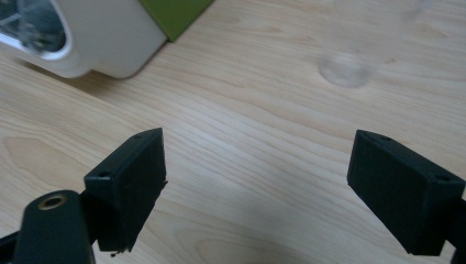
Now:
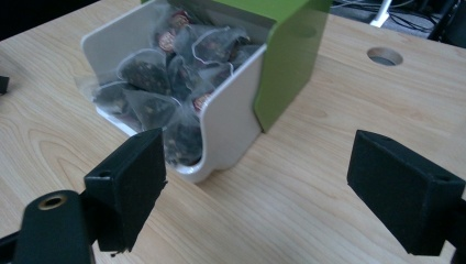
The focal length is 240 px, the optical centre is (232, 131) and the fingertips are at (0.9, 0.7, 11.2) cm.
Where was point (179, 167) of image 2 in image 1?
[43, 54]
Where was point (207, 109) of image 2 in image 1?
out of view
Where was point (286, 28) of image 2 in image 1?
out of view
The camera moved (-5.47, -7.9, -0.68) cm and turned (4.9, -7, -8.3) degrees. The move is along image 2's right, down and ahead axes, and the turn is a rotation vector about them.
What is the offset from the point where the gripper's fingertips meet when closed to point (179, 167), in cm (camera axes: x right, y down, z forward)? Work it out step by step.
In image 1: (43, 54)
Lens distortion: small
Corrected for the turn = (43, 54) rotated by (-4.9, 7, 8.3) degrees = (100, 60)
Disparity in y = 60 − 167 = -107 px
Pixels from centre = 60 − 131 = -71 px
Depth = (focal length × move down − pixels from centre × move ahead) / disparity = (240 × (-7.9) − (-71) × (-0.68)) / (-107) = (-1896 − 48.28) / (-107) = -1944.28 / (-107) = 18.2 cm
Right of the camera = (x − centre x) × depth / focal length = (179 − 232) × 18.2 / 240 = -4.0 cm
Down from the camera = (y − centre y) × depth / focal length = (167 − 131) × 18.2 / 240 = 2.7 cm
Offset = (right, down, depth) − fingertips = (-4.0, 2.7, 18.2) − (0.9, 0.7, 11.2) = (-4.9, 2.0, 7.0) cm
Between the fingers? no
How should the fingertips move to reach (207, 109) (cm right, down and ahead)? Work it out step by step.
In image 1: out of view, so can't triangulate
Depth ≈ 14.3 cm
Right of the camera = (x − centre x) × depth / focal length = (207 − 232) × 14.3 / 240 = -1.5 cm
Down from the camera = (y − centre y) × depth / focal length = (109 − 131) × 14.3 / 240 = -1.3 cm
Offset = (right, down, depth) − fingertips = (-1.5, -1.3, 14.3) − (0.9, 0.7, 11.2) = (-2.4, -2.0, 3.1) cm
Between the fingers? no
